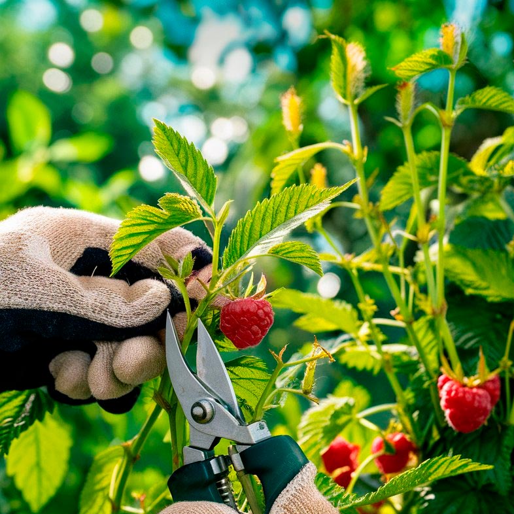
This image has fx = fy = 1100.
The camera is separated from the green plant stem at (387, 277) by fifty-seven centimetres.
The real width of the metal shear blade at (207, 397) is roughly two centimetres.
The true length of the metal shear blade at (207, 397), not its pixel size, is six centimetres.
